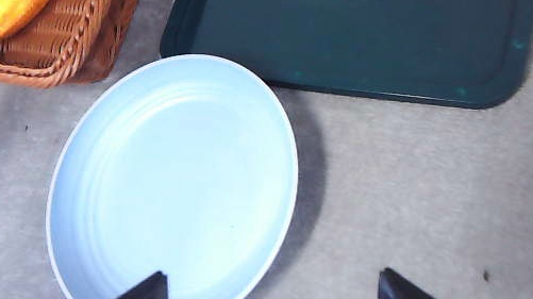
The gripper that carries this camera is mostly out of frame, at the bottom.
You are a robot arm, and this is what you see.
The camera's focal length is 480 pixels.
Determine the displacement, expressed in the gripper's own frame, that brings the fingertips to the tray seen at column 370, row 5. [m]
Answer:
The fingertips will meet the tray seen at column 370, row 5 after a gripper-frame move of 0.067 meters to the right, 0.058 meters up and 0.244 meters forward.
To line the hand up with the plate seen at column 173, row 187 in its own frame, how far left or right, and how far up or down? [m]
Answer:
Move 0.072 meters to the left and 0.067 meters down.
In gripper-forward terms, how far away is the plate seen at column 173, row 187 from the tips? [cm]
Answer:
21.8 centimeters.
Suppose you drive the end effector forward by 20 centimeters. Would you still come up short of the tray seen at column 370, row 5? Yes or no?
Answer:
yes
